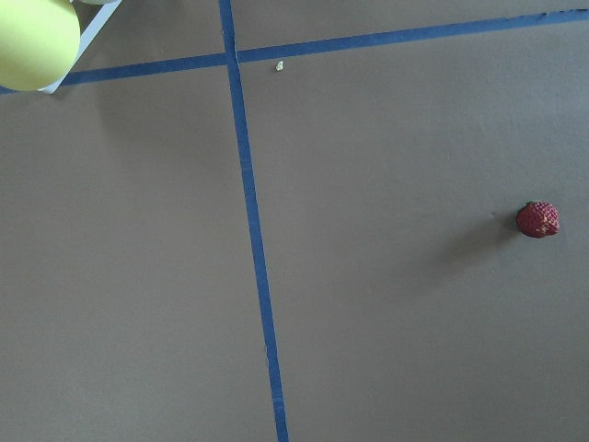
The distance between the camera and the spot at pixel (91, 380) comes out to 38.0 centimeters.
Relative to the camera, the spot at pixel (470, 151) sits at a depth of 36.5 centimeters.
Measured in 3D, the distance from the spot at pixel (320, 366) to the spot at pixel (538, 245) is 21.8 centimeters.
The distance separating the spot at pixel (470, 151) and the spot at pixel (5, 133) is roughly 39.5 centimeters.
Seen from the camera, the spot at pixel (5, 133) lies at a depth of 36.1 centimeters.
